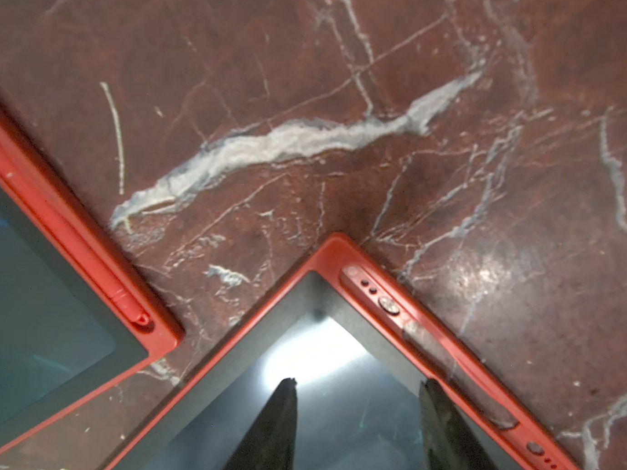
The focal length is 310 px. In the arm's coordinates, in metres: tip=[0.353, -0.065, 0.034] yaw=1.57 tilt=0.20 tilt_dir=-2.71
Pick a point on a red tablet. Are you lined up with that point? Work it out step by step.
Red tablet: at (341, 333)
Going straight down, the gripper lands at: (363, 350)
Error right in the image ~ -0.008 m
Error up in the image ~ 0.007 m
Image right, in the arm's axes = (cos(yaw), sin(yaw)) = (cos(1.57), sin(1.57)) = (0.001, 1.000)
Image up, in the arm's axes = (-sin(yaw), cos(yaw)) = (-1.000, 0.001)
Move = error right * image right + error up * image up = -0.008 * (0.001, 1.000) + 0.007 * (-1.000, 0.001) = (-0.007, -0.008) m
Target = tip + move = (0.353, -0.065) + (-0.007, -0.008) = (0.346, -0.073) m
Distance to move = sqrt((-0.007)**2 + (-0.008)**2) = 0.011 m
Lined up (within 0.02 m)? 0.011 < 0.02, so yes
